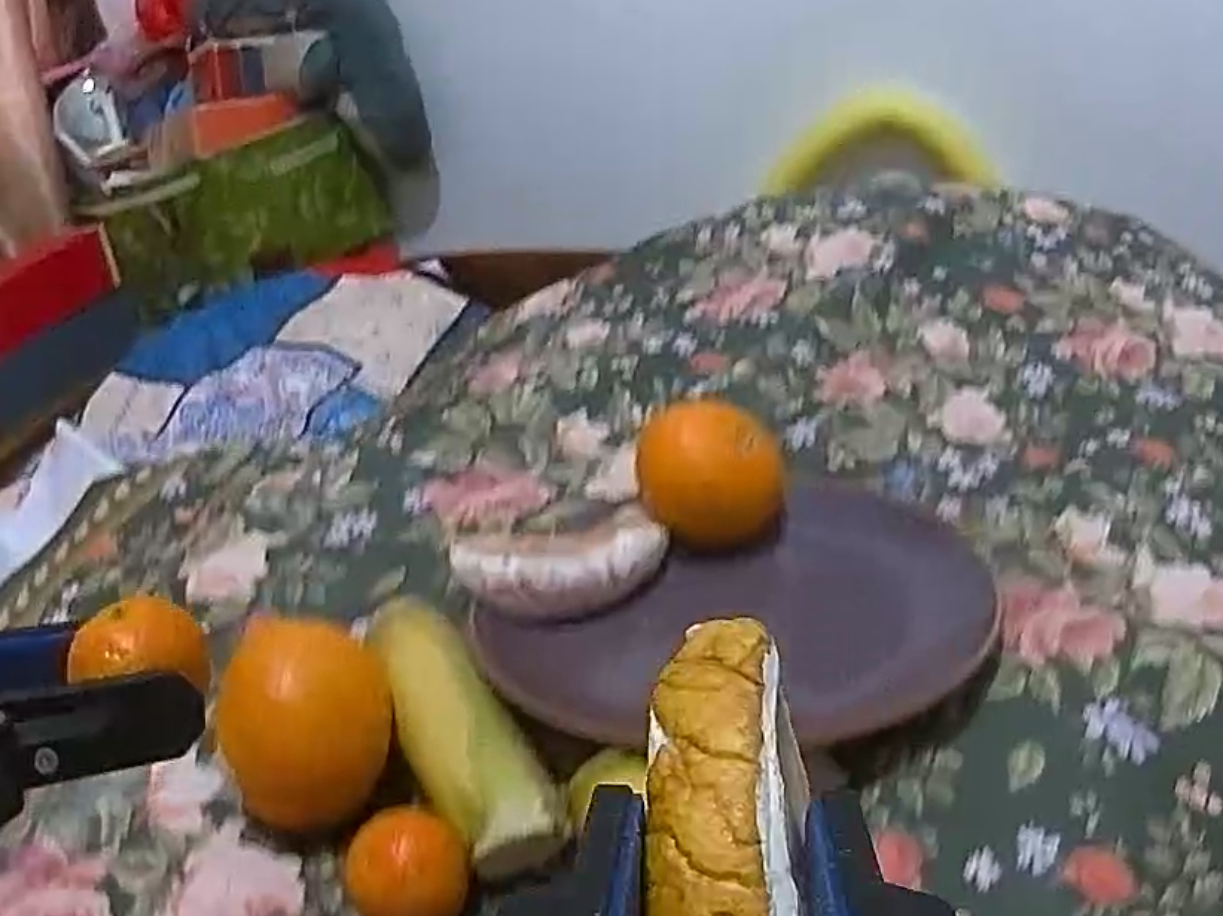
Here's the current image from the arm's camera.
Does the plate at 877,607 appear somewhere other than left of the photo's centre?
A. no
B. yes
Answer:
B.
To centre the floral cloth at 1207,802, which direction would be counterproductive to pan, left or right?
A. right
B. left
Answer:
B.
